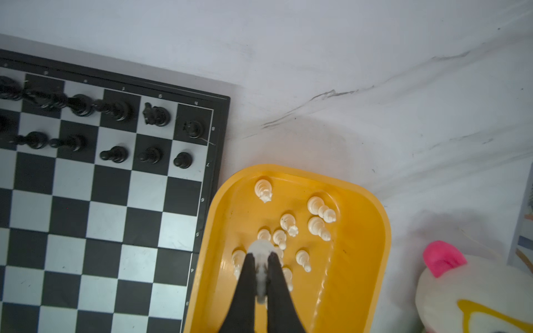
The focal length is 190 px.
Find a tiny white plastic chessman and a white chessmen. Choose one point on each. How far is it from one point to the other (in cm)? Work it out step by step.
Tiny white plastic chessman: pixel (287, 221), depth ≈ 21.2 cm
White chessmen: pixel (315, 224), depth ≈ 21.6 cm
Offset across the image ≈ 3.3 cm
Depth offset = 21.6 − 21.2 = 0.4 cm
Total distance = √(offset across the image² + depth offset²) = √(3.3² + 0.4²) = 3.3 cm
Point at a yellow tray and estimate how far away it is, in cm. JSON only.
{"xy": [336, 293], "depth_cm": 21.4}
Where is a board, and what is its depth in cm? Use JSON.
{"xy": [102, 223], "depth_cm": 19.0}
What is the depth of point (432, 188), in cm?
23.8
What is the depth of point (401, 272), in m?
0.242
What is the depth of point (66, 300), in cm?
19.2
